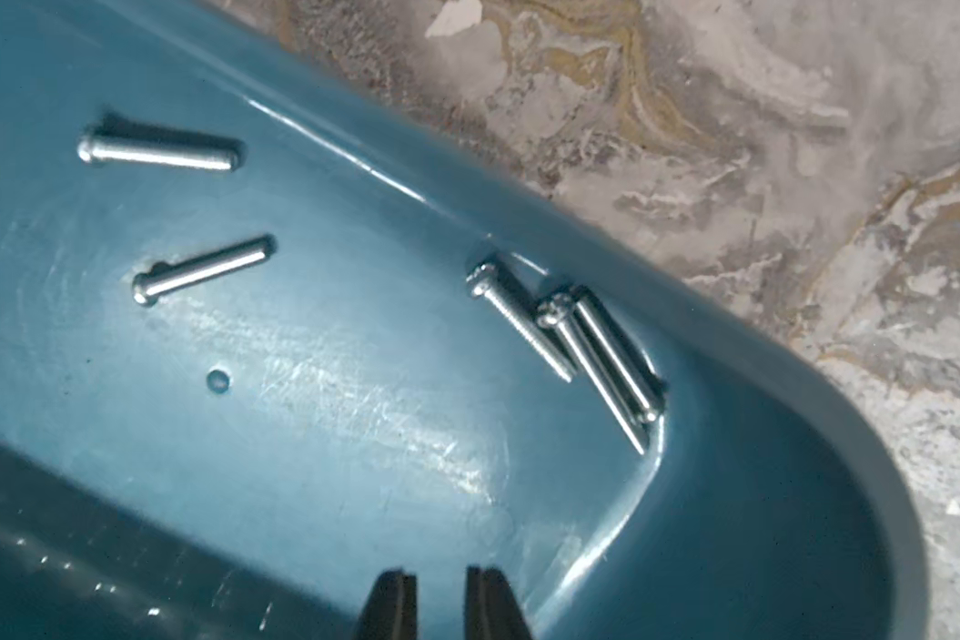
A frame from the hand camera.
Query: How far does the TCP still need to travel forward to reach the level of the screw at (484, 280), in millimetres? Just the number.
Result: 61
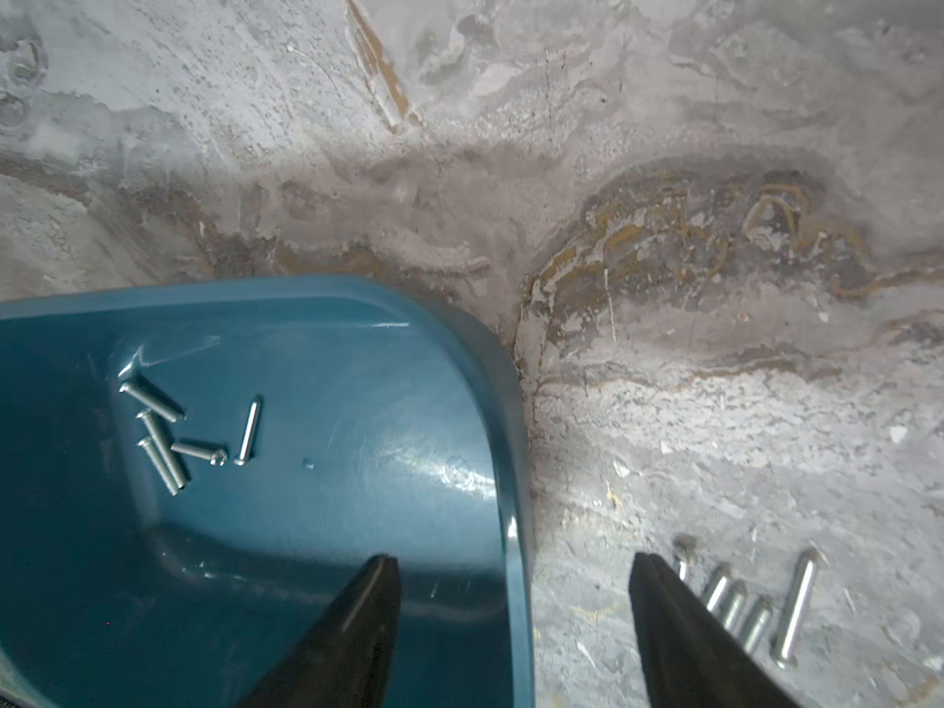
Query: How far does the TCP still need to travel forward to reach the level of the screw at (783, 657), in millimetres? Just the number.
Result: 30
